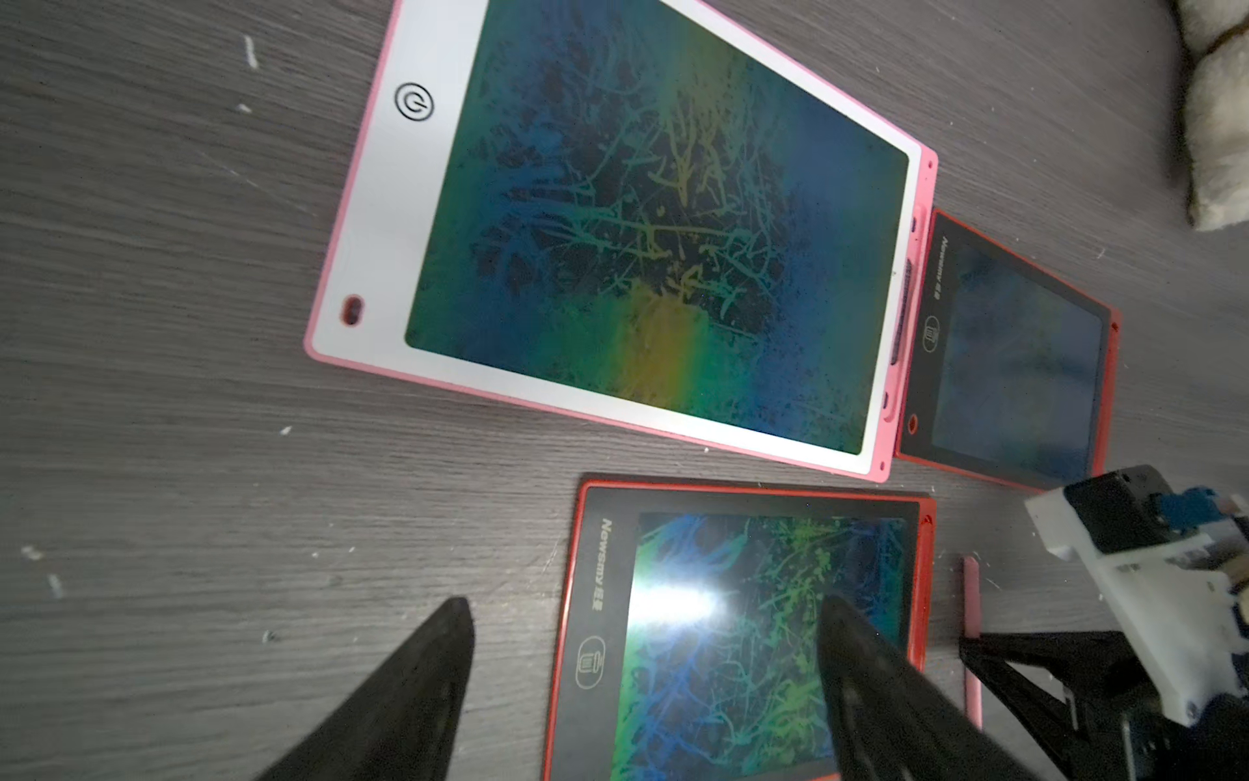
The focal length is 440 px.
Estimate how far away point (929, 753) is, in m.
0.060
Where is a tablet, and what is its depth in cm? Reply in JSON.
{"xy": [631, 226], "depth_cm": 19.2}
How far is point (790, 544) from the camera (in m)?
0.222
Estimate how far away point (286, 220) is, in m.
0.149
